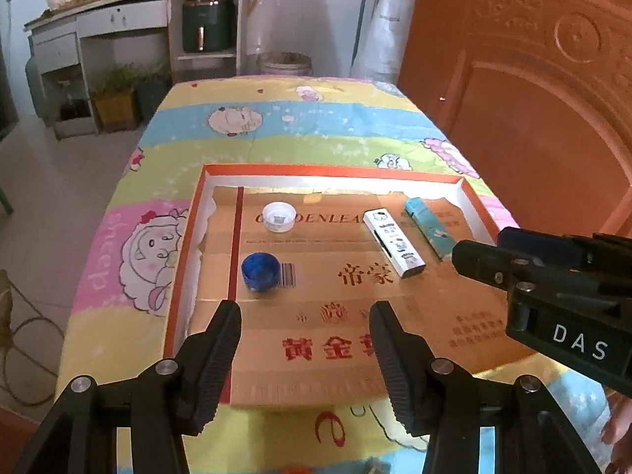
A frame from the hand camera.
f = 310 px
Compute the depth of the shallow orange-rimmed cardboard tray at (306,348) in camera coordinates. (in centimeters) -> Maybe 20.2cm.
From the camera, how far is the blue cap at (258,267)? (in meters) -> It's roughly 0.241m from the lens.
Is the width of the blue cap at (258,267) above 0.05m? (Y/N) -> N
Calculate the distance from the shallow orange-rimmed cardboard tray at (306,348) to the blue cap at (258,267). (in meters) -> My estimate is 0.075m.
